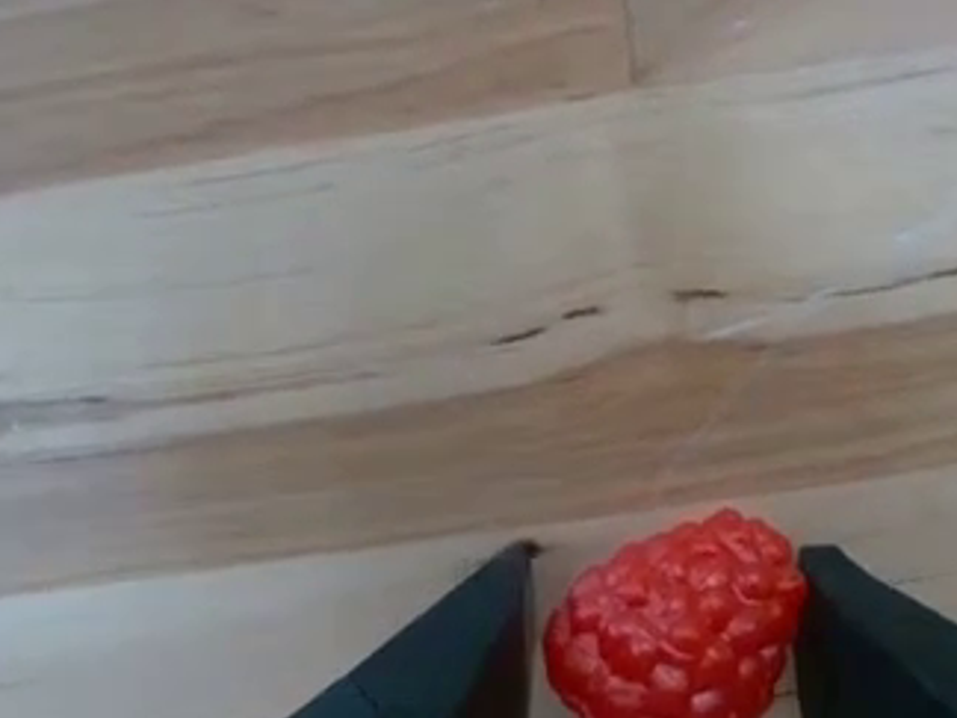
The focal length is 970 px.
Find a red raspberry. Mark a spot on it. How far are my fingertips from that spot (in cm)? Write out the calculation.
Where the fingertips would meet: pixel (674, 596), depth ≈ 10.9 cm
Red raspberry: pixel (677, 639), depth ≈ 9.4 cm
Ahead = object depth - fingertip depth = 9.4 - 10.9 = -1.5 cm
Right of the fingertips ≈ -0.1 cm
Down from the fingertips ≈ 0.2 cm
Straight-line distance = √(ahead² + right² + down²) = √((-1.5)² + (-0.1)² + 0.2²) = 1.5 cm
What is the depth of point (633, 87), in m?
0.096
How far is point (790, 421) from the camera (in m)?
0.104
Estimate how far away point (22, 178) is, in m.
0.099
